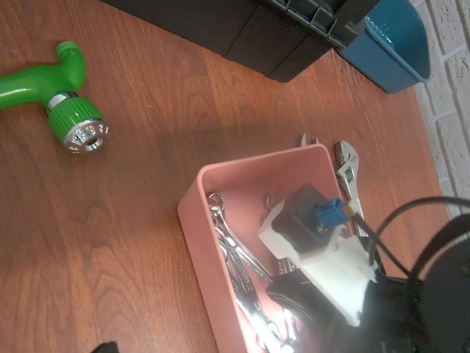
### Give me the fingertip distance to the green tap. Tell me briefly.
I'd put it at 8.7 inches.

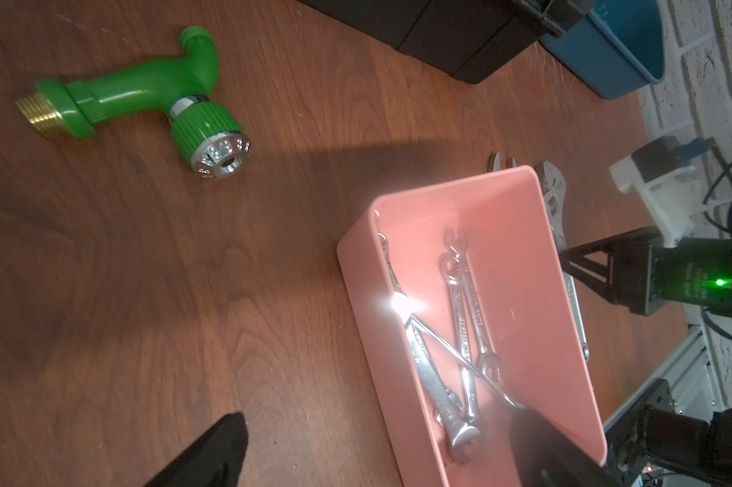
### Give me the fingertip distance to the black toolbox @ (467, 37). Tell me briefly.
I'd put it at 11.6 inches.

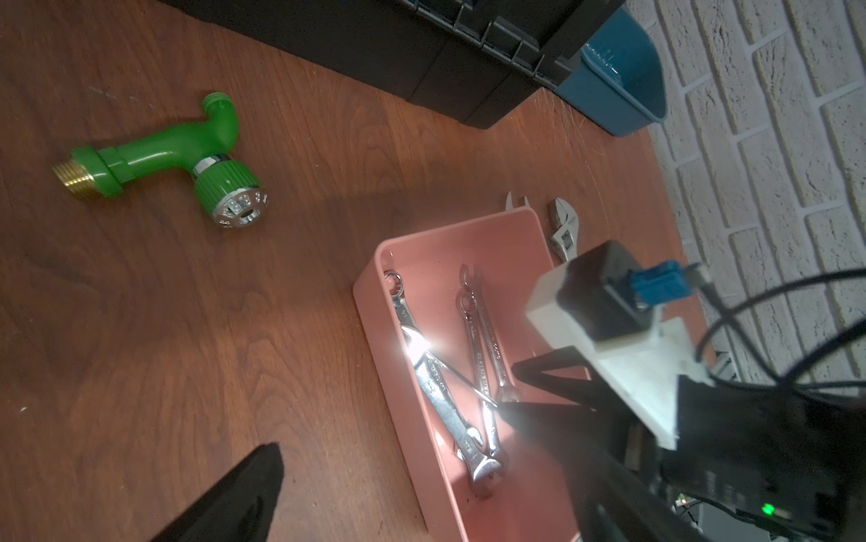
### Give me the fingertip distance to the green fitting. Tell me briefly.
I'd put it at 8.7 inches.

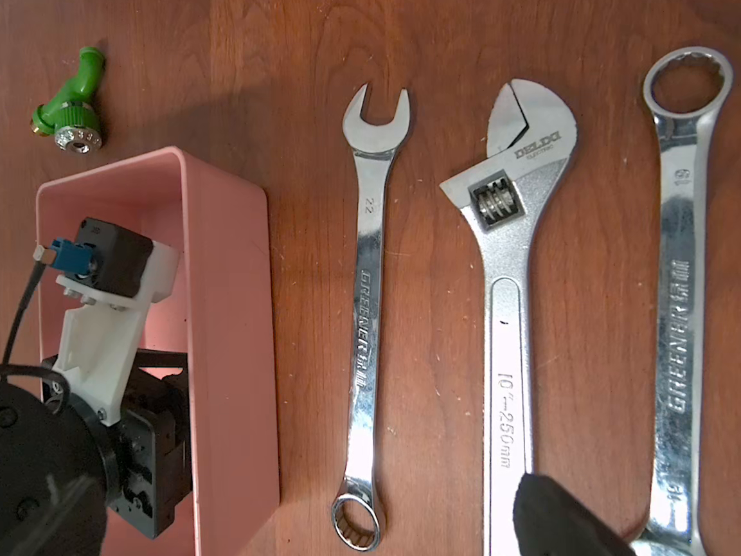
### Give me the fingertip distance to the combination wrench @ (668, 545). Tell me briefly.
I'd put it at 7.2 inches.

